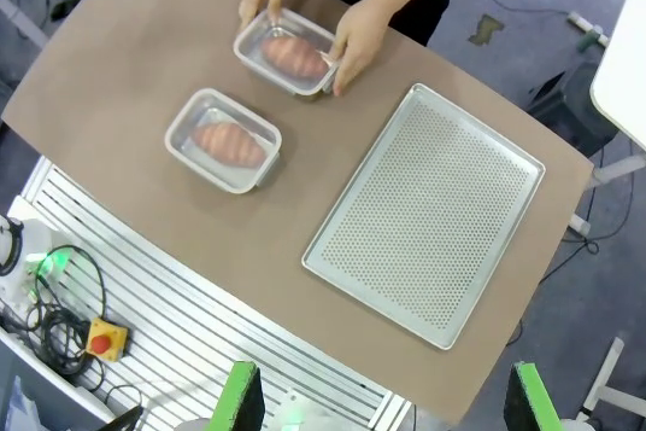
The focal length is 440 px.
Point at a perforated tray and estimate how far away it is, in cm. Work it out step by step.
Position in the image: (413, 237)
Opposite edges: (373, 308), (485, 126)
Size in pixels = sqrt((485 - 373)^2 + (308 - 126)^2) = 214 px
Real size: about 40.5 cm
Depth = focal length * real size / size in pixels = 440 * 40.5 / 214 = 83.3 cm
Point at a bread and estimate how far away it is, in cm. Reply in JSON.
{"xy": [227, 143], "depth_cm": 70.6}
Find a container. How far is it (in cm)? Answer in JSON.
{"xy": [207, 108], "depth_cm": 73.0}
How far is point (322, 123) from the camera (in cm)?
77.3
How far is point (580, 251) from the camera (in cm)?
175.7
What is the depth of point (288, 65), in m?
0.740
